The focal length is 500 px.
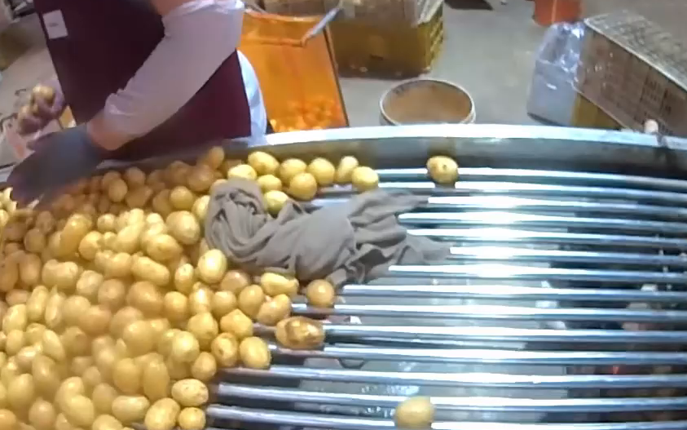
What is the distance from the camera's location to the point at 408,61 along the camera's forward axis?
2258 millimetres

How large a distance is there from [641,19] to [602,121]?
44.5 centimetres

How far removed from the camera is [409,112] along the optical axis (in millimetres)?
1612

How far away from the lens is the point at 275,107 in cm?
165.1

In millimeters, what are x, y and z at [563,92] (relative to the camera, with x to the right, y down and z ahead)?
(879, -525, 1867)

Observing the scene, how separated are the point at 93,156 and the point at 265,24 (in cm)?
98.5

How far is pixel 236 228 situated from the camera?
2.007ft

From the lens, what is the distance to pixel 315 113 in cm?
167.9

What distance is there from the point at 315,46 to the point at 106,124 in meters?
0.813

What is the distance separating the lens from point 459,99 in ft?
5.389

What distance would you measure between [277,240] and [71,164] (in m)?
0.345

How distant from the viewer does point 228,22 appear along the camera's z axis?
0.612m

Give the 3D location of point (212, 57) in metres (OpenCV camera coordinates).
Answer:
(-0.171, -0.214, 0.634)

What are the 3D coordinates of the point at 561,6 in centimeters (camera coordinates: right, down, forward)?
(118.7, -120.7, 244.9)

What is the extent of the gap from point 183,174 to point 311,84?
90.1 centimetres

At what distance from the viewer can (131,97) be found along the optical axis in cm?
63.3

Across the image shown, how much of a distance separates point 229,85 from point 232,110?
4.3 centimetres

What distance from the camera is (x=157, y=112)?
0.655 m
